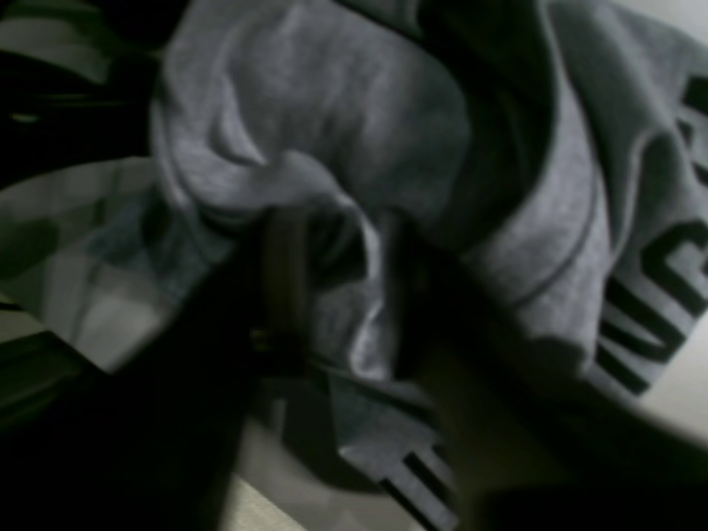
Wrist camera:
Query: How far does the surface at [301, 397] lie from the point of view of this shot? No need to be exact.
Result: Around 20 cm
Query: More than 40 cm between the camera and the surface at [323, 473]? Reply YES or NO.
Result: NO
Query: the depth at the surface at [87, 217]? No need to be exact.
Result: Around 19 cm
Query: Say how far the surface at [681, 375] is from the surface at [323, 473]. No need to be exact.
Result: Around 17 cm
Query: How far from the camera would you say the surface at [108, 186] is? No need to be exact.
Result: Around 18 cm
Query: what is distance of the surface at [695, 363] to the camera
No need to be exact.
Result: Around 19 cm
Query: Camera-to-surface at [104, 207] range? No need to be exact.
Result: Around 19 cm
